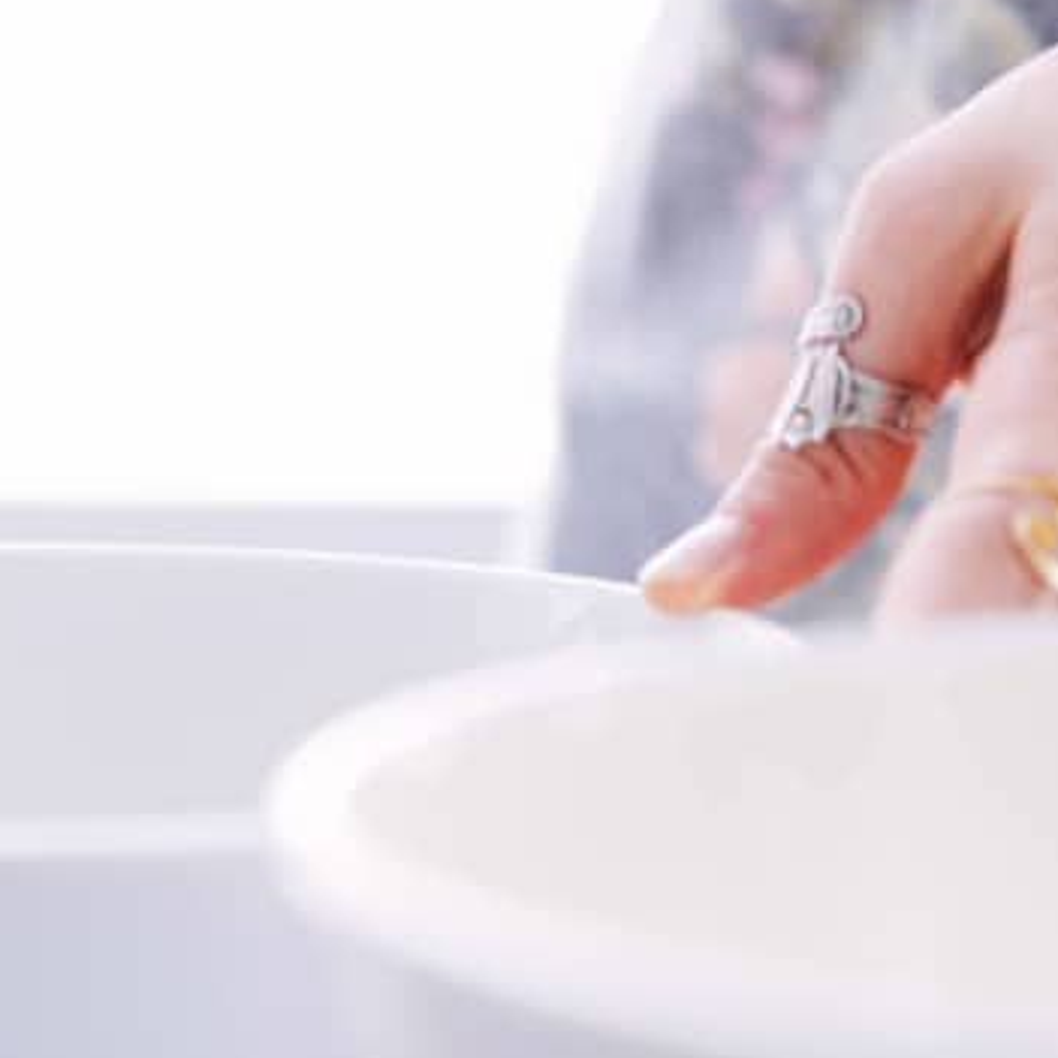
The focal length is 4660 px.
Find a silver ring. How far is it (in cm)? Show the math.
Location: (845, 387)
Opposite edges: (797, 342), (920, 441)
Apparent span = √((920 - 797)² + (441 - 342)²) = 158 px
Actual span ≈ 2.4 cm
Depth = focal length × actual span / apparent span = 4660 × 2.4 / 158 = 70.8 cm
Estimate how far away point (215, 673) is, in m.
0.745
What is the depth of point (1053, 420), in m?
0.662
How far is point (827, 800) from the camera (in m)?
0.551
